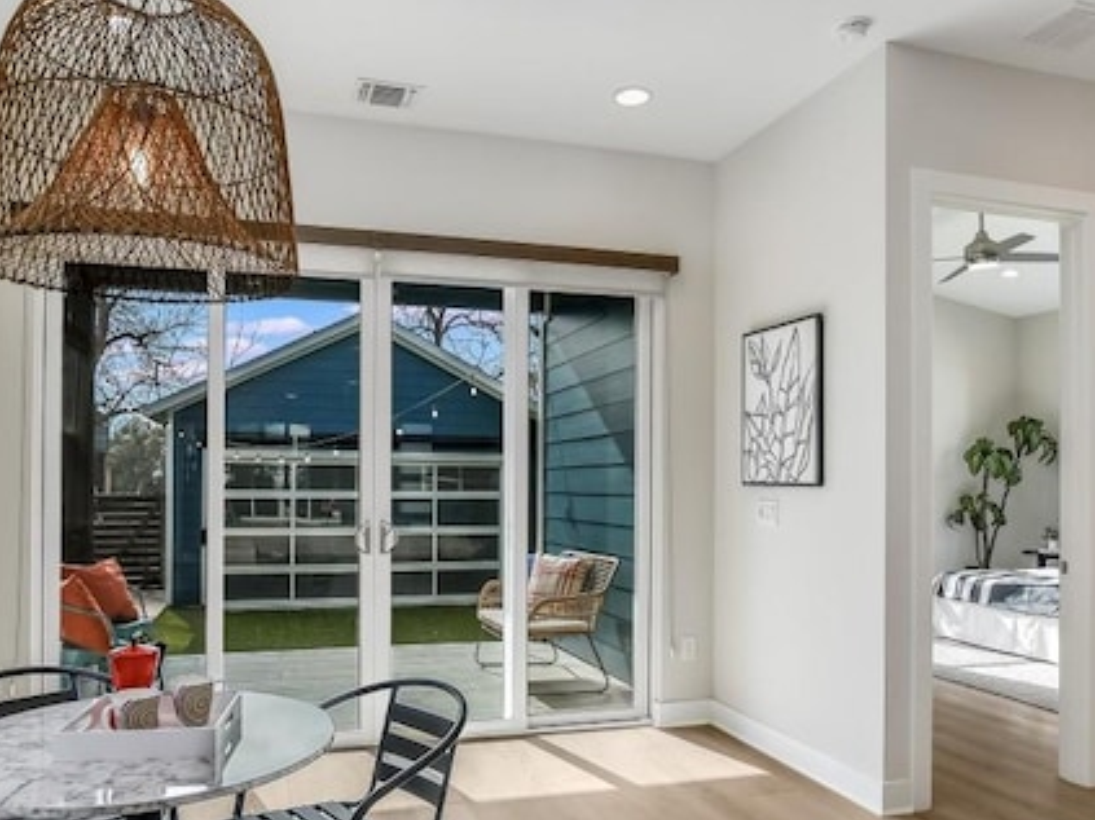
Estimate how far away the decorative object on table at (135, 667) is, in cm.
218.4
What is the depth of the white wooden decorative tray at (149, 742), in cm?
183.1
